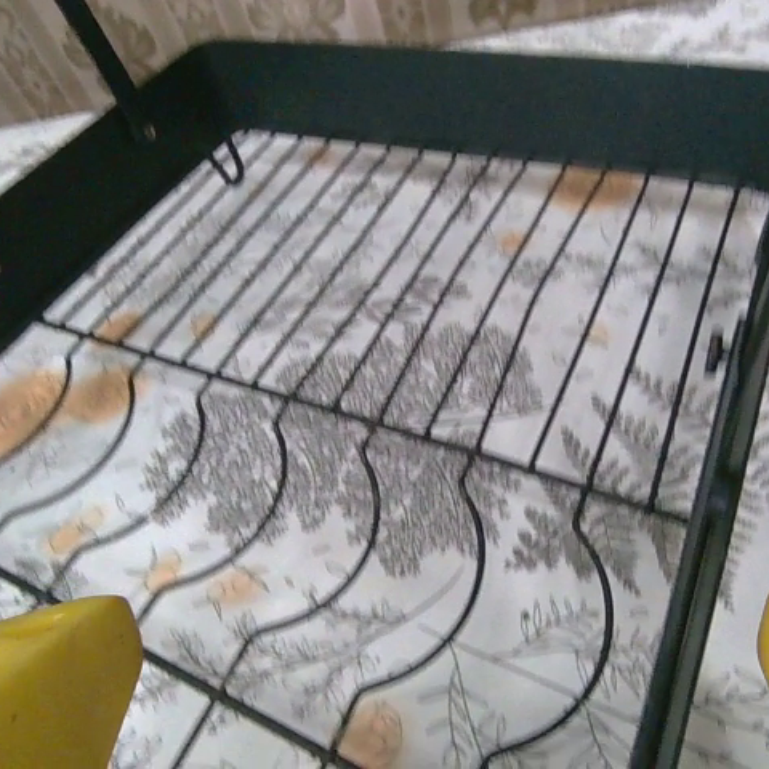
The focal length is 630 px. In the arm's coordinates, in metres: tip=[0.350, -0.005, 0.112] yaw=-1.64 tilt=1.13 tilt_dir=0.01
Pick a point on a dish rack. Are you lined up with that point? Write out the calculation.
Dish rack: pixel (737, 128)
Where the gripper would land if lowered vertically: (511, 741)
Offset right in the image: about 0.108 m
Offset up in the image: about 0.192 m
Image right, in the arm's axes = (cos(yaw), sin(yaw)) = (cos(-1.64), sin(-1.64)) = (-0.069, -0.998)
Image up, in the arm's axes = (-sin(yaw), cos(yaw)) = (0.998, -0.069)
Move = offset right * image right + offset up * image up = 0.108 * (-0.069, -0.998) + 0.192 * (0.998, -0.069) = (0.184, -0.121) m
Target = tip + move = (0.350, -0.005) + (0.184, -0.121) = (0.534, -0.126) m
Distance to move = sqrt(0.184^2 + (-0.121)^2) = 0.220 m
Lined up (within 0.02 m)? 0.220 >= 0.02, so no
